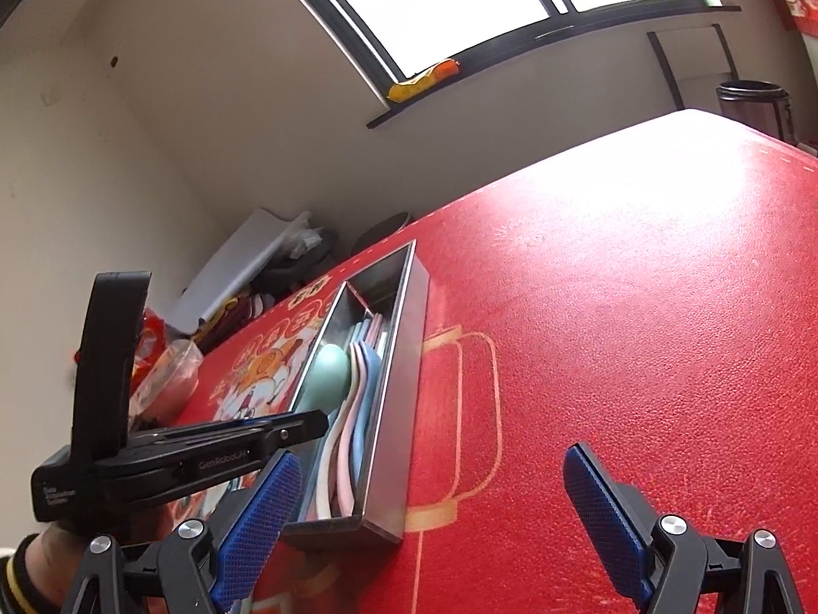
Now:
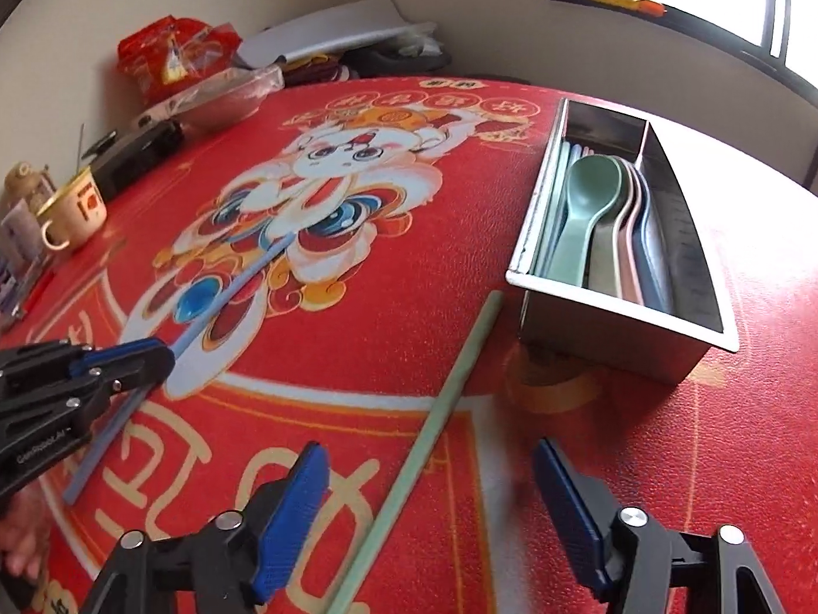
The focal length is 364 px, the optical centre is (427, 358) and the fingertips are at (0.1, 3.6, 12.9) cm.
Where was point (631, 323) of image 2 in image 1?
[323, 535]
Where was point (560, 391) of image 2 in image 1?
[318, 580]
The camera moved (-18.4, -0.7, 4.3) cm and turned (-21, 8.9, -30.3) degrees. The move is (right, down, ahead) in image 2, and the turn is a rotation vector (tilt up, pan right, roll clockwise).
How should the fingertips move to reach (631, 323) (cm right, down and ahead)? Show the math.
Same point in image 1: (323, 535)
Lens distortion: too large to triangulate
Estimated depth ≈ 12.0 cm
Right of the camera ≈ 7.6 cm
Down from the camera ≈ -1.3 cm
Offset = (right, down, depth) - fingertips = (7.6, -1.3, 12.0) - (0.1, 3.6, 12.9) = (7.5, -4.9, -0.9) cm
Would the fingertips close on that exact spot? no
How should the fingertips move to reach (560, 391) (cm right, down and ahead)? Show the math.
Same point in image 1: (318, 580)
Lens distortion: too large to triangulate
Estimated depth ≈ 14.3 cm
Right of the camera ≈ 5.5 cm
Down from the camera ≈ 1.4 cm
Offset = (right, down, depth) - fingertips = (5.5, 1.4, 14.3) - (0.1, 3.6, 12.9) = (5.4, -2.2, 1.4) cm
Would the fingertips close on that exact spot? no
